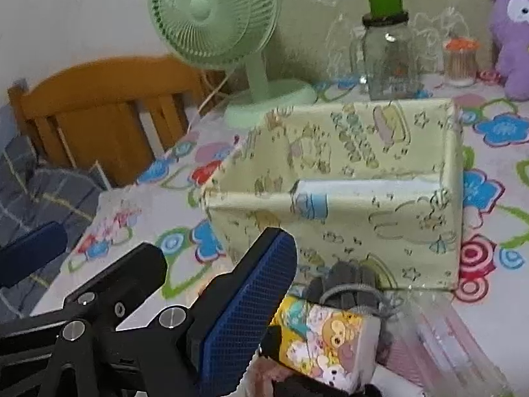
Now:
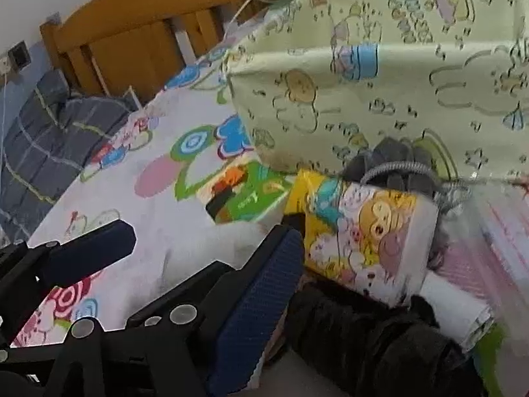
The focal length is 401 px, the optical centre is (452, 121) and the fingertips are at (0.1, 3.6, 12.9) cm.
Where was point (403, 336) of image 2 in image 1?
out of view
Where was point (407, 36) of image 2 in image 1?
[353, 154]
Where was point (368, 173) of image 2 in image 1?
[326, 293]
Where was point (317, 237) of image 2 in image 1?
[292, 343]
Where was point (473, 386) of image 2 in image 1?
out of view
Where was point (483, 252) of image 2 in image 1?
[418, 348]
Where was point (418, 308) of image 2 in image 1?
[370, 393]
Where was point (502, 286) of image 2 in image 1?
[433, 374]
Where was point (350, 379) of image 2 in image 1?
out of view
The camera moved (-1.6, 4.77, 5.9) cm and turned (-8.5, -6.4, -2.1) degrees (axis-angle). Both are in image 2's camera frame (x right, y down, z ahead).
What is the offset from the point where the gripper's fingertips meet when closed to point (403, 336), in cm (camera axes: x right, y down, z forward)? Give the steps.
In image 1: out of view, so can't triangulate
Depth ≈ 12.5 cm
Right of the camera ≈ -1.7 cm
Down from the camera ≈ 7.5 cm
Offset = (right, down, depth) - fingertips = (-1.7, 7.5, 12.5) - (0.1, 3.6, 12.9) = (-1.8, 3.9, -0.4) cm
If I closed now, would that point be between the fingertips? no
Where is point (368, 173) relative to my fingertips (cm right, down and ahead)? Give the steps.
In image 1: (326, 293)
Lens distortion: too large to triangulate
Depth ≈ 20.2 cm
Right of the camera = (x - centre x) * depth / focal length = (368 - 452) * 20.2 / 401 = -4.2 cm
Down from the camera = (y - centre y) * depth / focal length = (173 - 121) * 20.2 / 401 = 2.6 cm
Offset = (right, down, depth) - fingertips = (-4.2, 2.6, 20.2) - (0.1, 3.6, 12.9) = (-4.3, -1.0, 7.3) cm
If I closed now, would that point be between the fingertips? no
